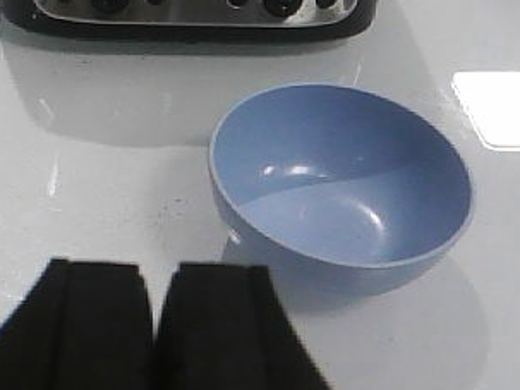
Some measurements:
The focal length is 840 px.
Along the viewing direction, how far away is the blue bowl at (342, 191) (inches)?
approx. 19.1 inches
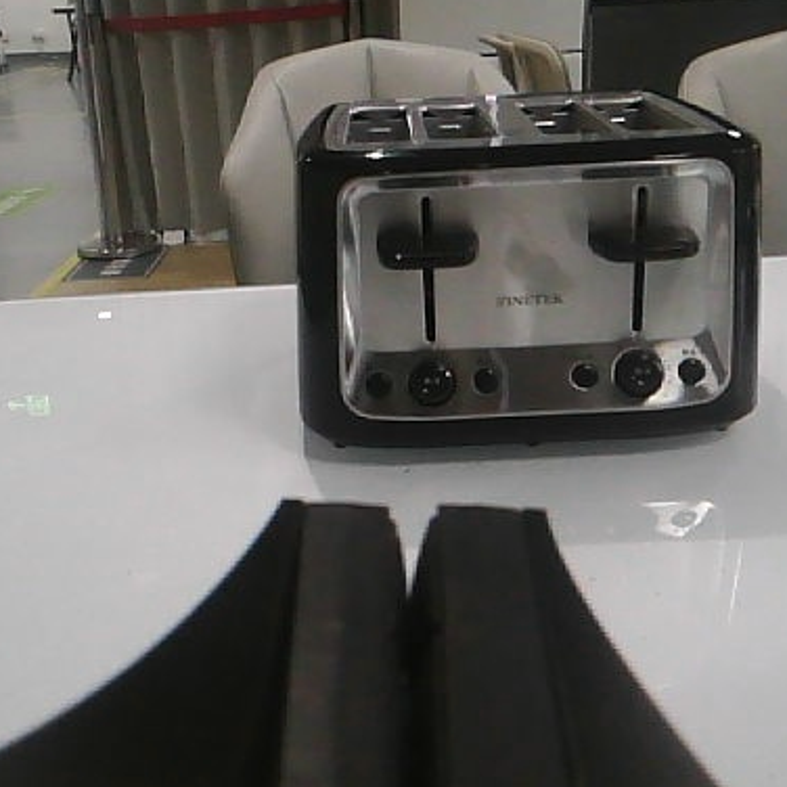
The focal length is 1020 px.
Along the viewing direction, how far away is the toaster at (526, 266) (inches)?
approx. 22.1 inches
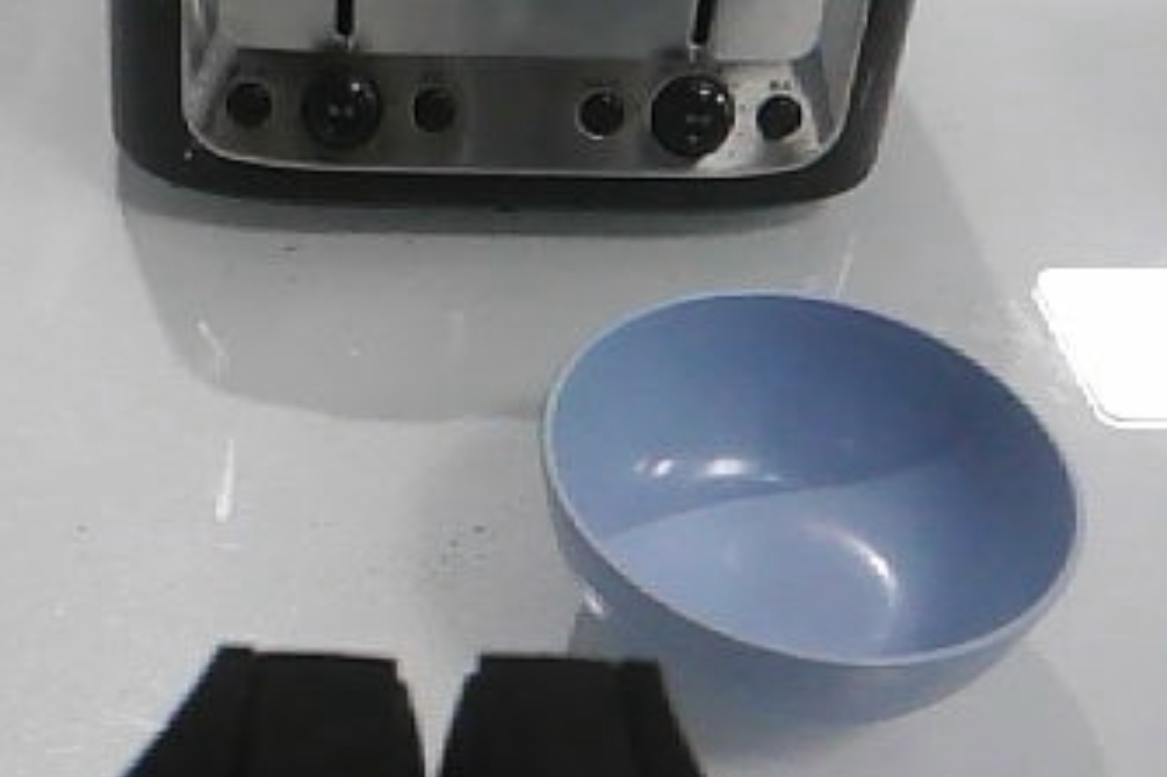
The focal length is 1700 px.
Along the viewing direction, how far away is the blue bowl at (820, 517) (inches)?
approx. 19.1 inches
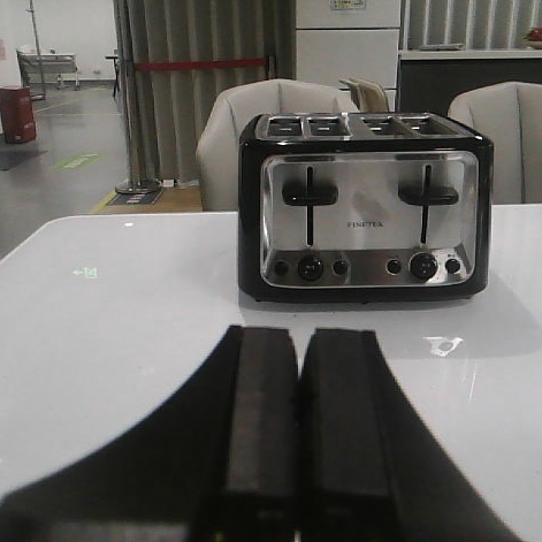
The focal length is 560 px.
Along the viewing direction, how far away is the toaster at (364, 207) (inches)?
approx. 22.2 inches
